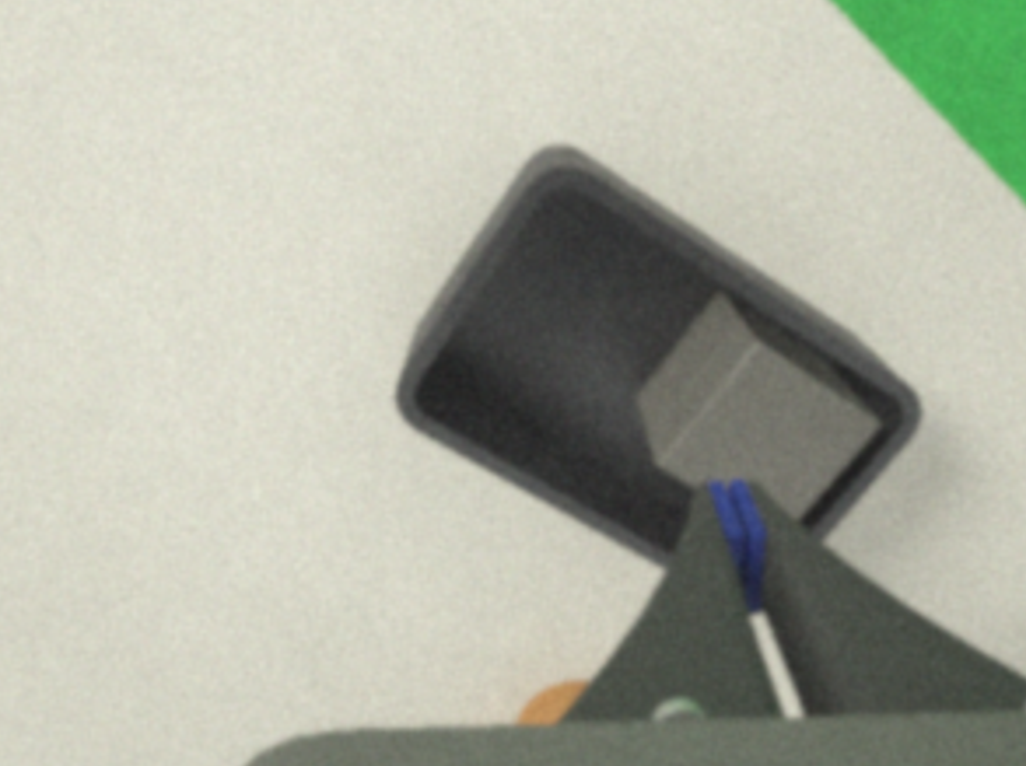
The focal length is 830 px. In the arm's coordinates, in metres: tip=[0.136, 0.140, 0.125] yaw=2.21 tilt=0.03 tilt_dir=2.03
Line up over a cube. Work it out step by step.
Cube: pixel (751, 410)
Where the gripper would land: (689, 434)
Error right in the picture ~ 0.012 m
Error up in the picture ~ 0.005 m
Picture right, in the arm's axes = (cos(yaw), sin(yaw)) = (cos(2.21), sin(2.21)) = (-0.597, 0.803)
Picture up, in the arm's axes = (-sin(yaw), cos(yaw)) = (-0.803, -0.597)
Move = error right * picture right + error up * picture up = 0.012 * (-0.597, 0.803) + 0.005 * (-0.803, -0.597) = (-0.011, 0.007) m
Target = tip + move = (0.136, 0.140) + (-0.011, 0.007) = (0.125, 0.147) m
Length of the move = sqrt((-0.011)**2 + 0.007**2) = 0.013 m
Lined up before moving (within 0.02 m)? 0.013 < 0.02, so yes
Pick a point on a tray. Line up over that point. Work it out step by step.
Tray: pixel (597, 351)
Where the gripper would land: (689, 434)
Error right in the picture ~ -0.016 m
Error up in the picture ~ 0.006 m
Picture right, in the arm's axes = (cos(yaw), sin(yaw)) = (cos(2.21), sin(2.21)) = (-0.597, 0.803)
Picture up, in the arm's axes = (-sin(yaw), cos(yaw)) = (-0.803, -0.597)
Move = error right * picture right + error up * picture up = -0.016 * (-0.597, 0.803) + 0.006 * (-0.803, -0.597) = (0.005, -0.016) m
Target = tip + move = (0.136, 0.140) + (0.005, -0.016) = (0.141, 0.124) m
Length of the move = sqrt(0.005**2 + (-0.016)**2) = 0.017 m
Lined up before moving (within 0.02 m)? 0.017 < 0.02, so yes
